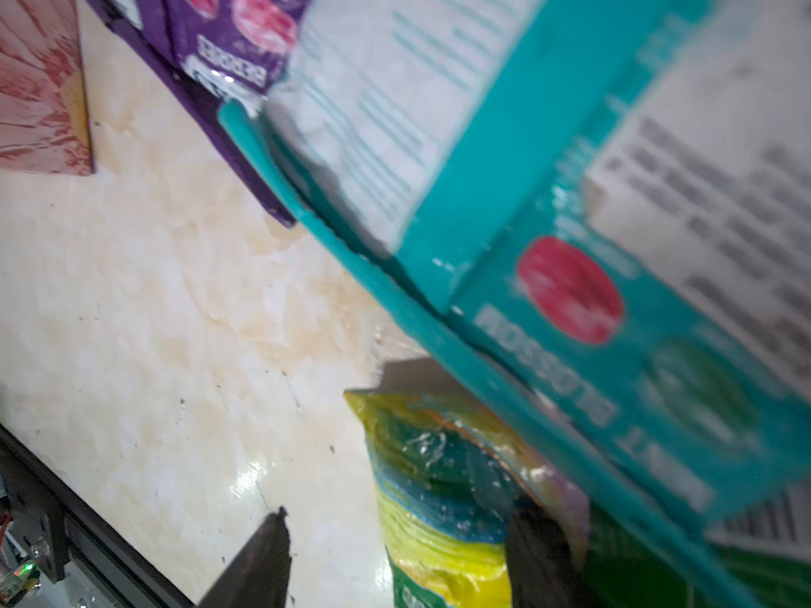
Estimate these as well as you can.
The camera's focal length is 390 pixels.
| depth to the green packet at x=444, y=558 (inches) | 4 |
| lateral correction for the green packet at x=444, y=558 | right |
